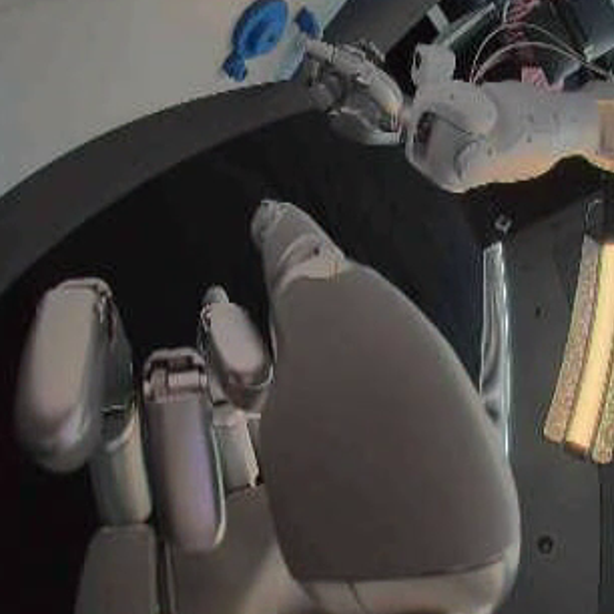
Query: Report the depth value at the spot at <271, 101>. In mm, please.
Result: 411 mm
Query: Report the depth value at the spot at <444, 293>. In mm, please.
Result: 1720 mm
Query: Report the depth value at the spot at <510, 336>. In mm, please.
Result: 1867 mm
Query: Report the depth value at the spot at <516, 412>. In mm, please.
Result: 1471 mm
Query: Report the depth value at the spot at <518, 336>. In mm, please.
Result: 1813 mm
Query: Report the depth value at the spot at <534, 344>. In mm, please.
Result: 1652 mm
